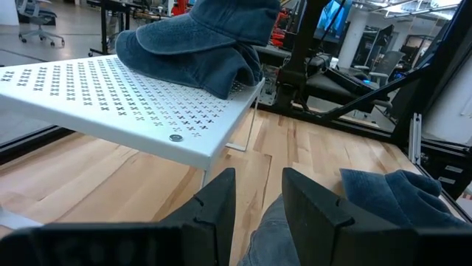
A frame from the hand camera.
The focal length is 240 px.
Depth-wise, along the approach, the blue hat @ column 195, row 69 lies in front of the fingers by 21.7 centimetres.
For the TCP to aim directly at the blue hat @ column 195, row 69, the required in-plane correction is 6.5 centimetres left and 3.0 centimetres up.
